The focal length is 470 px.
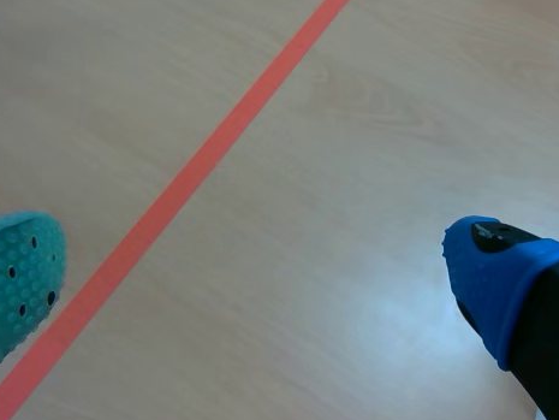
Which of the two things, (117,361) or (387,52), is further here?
(387,52)

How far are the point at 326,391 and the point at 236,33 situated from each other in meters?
0.318

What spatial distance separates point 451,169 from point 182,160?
212 mm

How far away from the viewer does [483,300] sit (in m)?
0.093

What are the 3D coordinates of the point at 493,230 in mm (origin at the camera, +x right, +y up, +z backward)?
(43, -4, -92)

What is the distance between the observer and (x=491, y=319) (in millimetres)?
91

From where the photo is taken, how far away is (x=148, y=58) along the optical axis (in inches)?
16.60

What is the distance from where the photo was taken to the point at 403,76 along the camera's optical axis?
0.410m

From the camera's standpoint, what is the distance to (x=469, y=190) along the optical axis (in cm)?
35.9

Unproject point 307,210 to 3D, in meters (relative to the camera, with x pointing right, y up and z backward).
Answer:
(0.021, 0.000, -0.353)

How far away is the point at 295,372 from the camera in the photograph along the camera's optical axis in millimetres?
300

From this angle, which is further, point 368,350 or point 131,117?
point 131,117

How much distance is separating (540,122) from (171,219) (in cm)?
31.3

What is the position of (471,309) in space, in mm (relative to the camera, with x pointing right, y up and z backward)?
(41, -21, -98)

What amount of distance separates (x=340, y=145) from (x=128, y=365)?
0.224 m

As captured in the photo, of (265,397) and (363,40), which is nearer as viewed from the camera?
(265,397)

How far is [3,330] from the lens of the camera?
9.3 centimetres

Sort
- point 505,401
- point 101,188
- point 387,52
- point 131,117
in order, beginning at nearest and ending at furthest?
point 505,401, point 101,188, point 131,117, point 387,52

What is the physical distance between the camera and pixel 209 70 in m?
0.415

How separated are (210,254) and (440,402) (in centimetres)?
18.2

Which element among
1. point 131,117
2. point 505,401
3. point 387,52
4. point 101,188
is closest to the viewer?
point 505,401

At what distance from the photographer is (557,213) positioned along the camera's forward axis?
0.350 m

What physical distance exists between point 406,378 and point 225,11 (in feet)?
1.173
